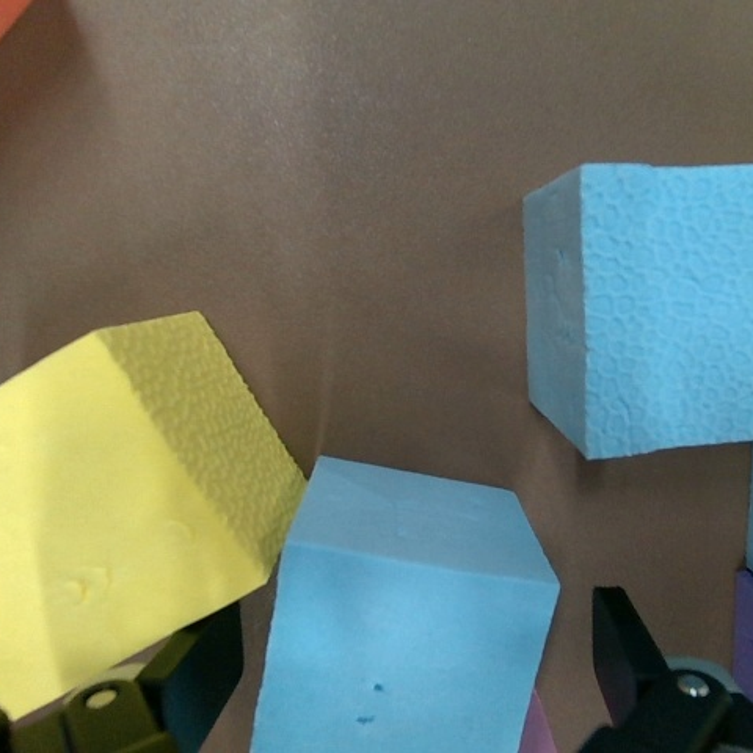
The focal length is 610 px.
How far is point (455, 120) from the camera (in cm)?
16.6
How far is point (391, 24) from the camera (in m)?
0.160
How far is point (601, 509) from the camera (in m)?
0.190
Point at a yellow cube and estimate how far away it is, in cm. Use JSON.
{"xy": [127, 487], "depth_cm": 11.7}
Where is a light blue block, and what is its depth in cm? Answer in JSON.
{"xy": [416, 596], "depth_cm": 12.8}
